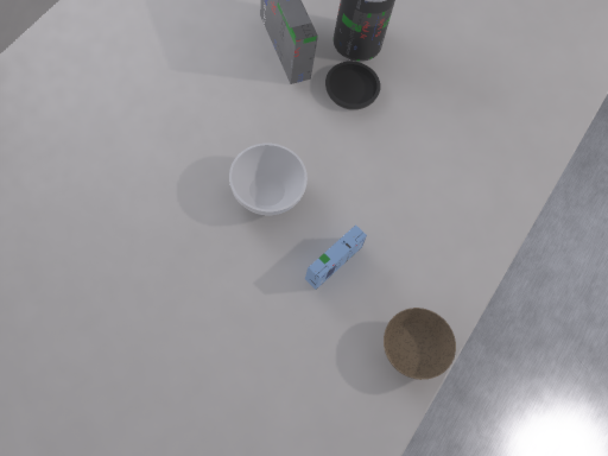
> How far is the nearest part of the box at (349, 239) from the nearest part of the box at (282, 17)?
225 mm
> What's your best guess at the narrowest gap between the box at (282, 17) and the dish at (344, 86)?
19 mm
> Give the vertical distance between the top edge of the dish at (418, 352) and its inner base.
24 mm
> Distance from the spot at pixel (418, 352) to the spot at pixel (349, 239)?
145 mm
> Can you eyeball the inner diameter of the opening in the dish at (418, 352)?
77 mm
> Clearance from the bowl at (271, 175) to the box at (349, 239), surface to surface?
66 mm
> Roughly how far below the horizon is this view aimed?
65°
